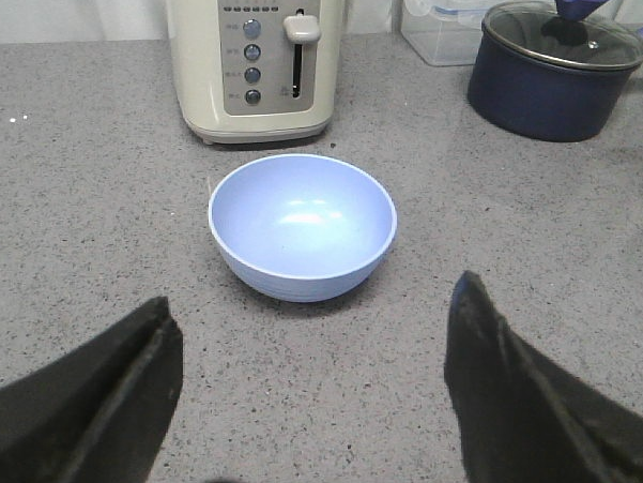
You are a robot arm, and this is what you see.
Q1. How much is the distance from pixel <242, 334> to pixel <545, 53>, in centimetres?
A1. The real-world distance between pixel <242, 334> and pixel <545, 53> is approximately 39.8 cm.

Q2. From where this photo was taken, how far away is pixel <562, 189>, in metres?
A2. The range from the camera to pixel <562, 189> is 0.501 m.

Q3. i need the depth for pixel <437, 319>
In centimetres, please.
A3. The depth of pixel <437, 319> is 37.8 cm.

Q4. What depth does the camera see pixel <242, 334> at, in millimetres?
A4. The range from the camera to pixel <242, 334> is 358 mm.

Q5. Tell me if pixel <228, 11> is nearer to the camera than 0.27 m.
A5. nope

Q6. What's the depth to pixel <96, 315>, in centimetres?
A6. Pixel <96, 315> sits 36.1 cm from the camera.

